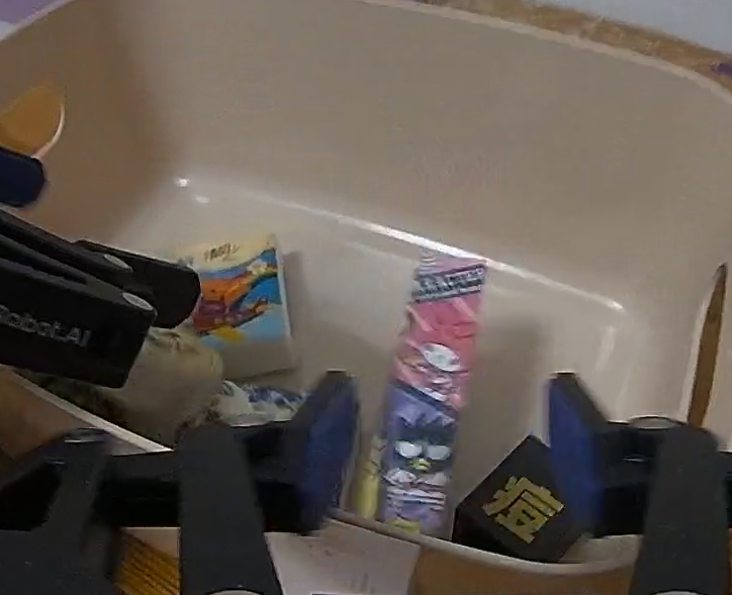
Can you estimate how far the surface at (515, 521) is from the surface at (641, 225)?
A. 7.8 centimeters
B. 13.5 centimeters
B
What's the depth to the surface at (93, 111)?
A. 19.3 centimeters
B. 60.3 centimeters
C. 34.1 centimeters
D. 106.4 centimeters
C
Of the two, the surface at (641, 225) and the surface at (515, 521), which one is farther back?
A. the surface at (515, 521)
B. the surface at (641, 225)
B
